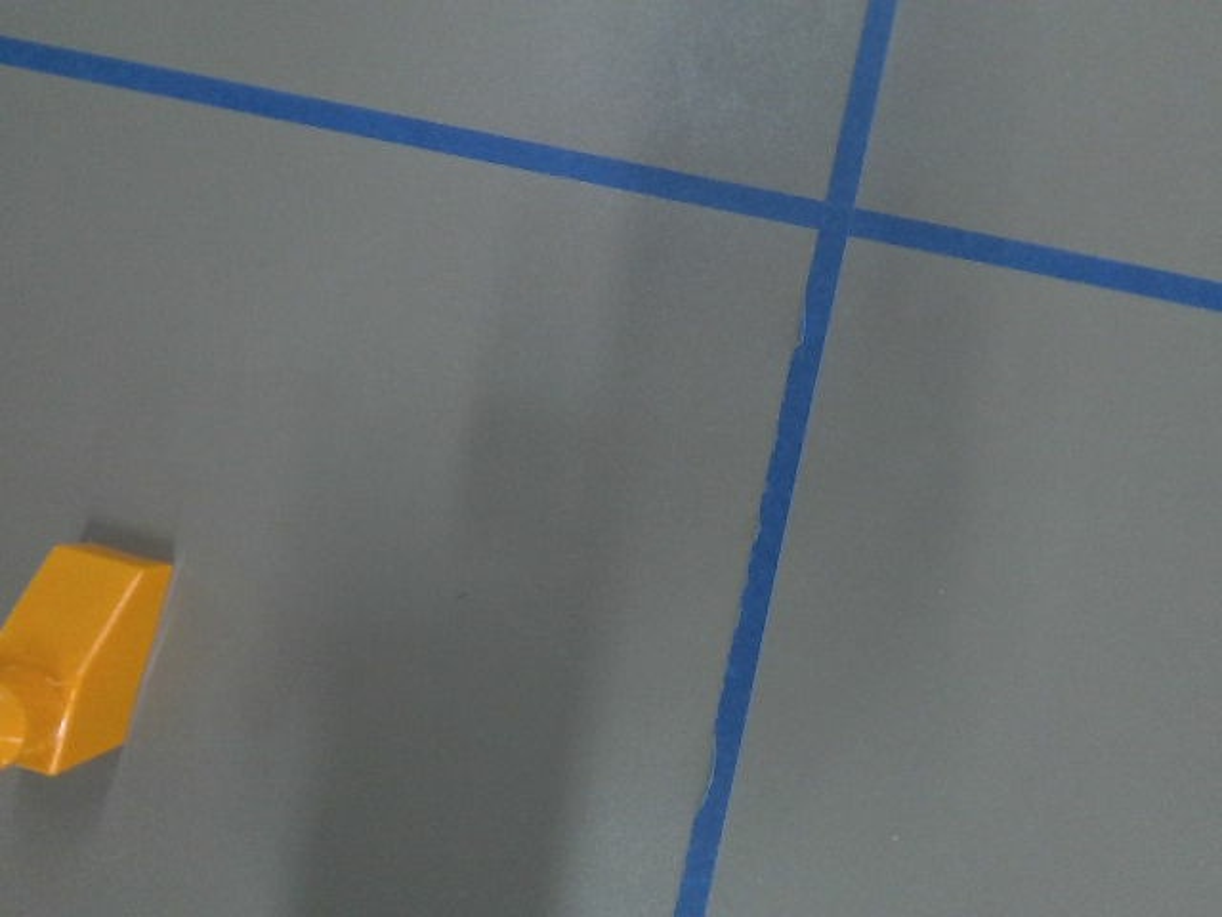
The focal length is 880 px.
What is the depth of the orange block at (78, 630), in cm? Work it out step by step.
Physical size ≈ 6.9 cm
Endpoints: (41, 769), (101, 546)
Size in the image = √((101 − 41)² + (769 − 546)²) = 231 px
Depth = focal length × physical size / size in the image = 880 × 6.9 / 231 = 26.3 cm
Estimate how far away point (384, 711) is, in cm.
29.9
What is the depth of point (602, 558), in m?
0.300
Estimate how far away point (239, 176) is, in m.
0.308
